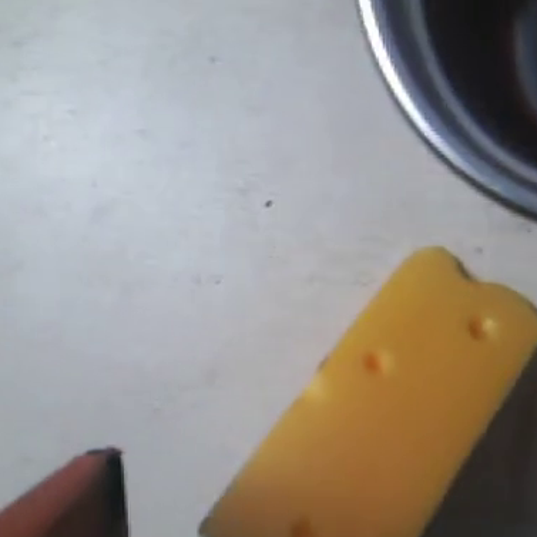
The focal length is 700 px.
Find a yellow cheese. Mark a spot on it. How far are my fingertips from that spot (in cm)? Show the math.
Where the fingertips would meet: pixel (350, 500), depth ≈ 12.0 cm
Yellow cheese: pixel (329, 506), depth ≈ 11.8 cm
Forward = object depth - fingertip depth = 11.8 - 12.0 = -0.2 cm
Right of the fingertips ≈ -0.4 cm
Down from the fingertips ≈ 0.1 cm
Straight-line distance = √(forward² + right² + down²) = √((-0.2)² + (-0.4)² + 0.1²) = 0.5 cm
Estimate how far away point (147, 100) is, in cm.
16.4
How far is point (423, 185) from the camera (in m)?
0.15
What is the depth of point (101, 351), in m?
0.17
